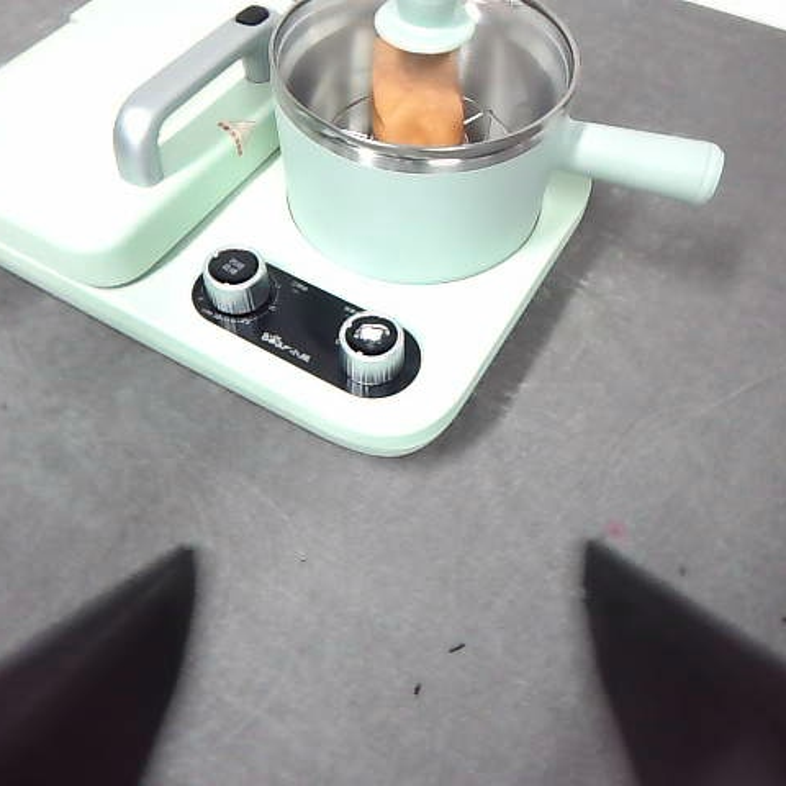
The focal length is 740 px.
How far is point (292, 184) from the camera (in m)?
0.41
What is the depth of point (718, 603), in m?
0.37
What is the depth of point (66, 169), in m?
0.40
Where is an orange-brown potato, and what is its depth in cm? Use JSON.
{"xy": [418, 95], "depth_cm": 37.8}
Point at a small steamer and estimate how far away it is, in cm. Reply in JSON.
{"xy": [415, 207], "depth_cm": 36.2}
